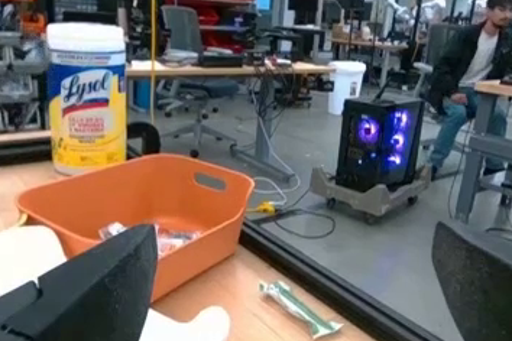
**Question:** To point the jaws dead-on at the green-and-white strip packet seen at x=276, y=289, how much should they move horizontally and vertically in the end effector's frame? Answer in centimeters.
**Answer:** right: 1.6; down: 20.9

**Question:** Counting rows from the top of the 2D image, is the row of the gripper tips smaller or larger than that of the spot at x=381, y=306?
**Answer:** smaller

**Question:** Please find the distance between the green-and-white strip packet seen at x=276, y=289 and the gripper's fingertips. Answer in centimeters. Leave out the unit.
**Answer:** 33.9

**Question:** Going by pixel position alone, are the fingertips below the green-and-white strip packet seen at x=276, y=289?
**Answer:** no

